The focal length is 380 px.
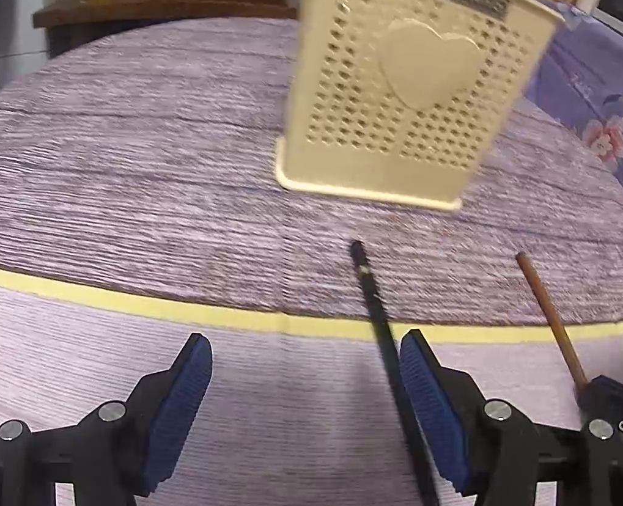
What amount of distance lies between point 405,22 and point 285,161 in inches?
4.35

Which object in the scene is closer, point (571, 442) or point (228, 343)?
point (571, 442)

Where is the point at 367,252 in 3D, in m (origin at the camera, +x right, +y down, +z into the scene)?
(0.032, 0.000, 0.211)

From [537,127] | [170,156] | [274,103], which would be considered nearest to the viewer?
[170,156]

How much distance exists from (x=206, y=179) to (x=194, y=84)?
148 millimetres

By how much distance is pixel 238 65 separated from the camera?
356mm

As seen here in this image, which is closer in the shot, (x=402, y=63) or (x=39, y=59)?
(x=402, y=63)

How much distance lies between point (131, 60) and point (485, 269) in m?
0.392

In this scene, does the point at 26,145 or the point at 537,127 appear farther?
the point at 537,127

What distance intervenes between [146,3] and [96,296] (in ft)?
2.248

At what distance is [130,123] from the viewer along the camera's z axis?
25.5cm

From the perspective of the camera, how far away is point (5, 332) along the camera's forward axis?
132mm

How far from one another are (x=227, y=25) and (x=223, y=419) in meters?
0.510

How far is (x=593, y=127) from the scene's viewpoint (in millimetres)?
648

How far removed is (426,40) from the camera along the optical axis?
0.522ft

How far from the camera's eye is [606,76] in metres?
0.608

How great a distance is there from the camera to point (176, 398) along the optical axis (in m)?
0.086

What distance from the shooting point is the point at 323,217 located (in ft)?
0.732

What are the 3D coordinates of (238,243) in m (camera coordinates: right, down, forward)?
(-0.039, -0.005, 0.198)

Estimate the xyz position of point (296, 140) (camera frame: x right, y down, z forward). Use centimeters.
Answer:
(-0.9, -6.5, 21.1)

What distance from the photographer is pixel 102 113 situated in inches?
10.15

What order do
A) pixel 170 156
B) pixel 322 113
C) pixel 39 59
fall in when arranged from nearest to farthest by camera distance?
pixel 322 113 < pixel 170 156 < pixel 39 59

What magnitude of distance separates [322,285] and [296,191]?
7.2 cm
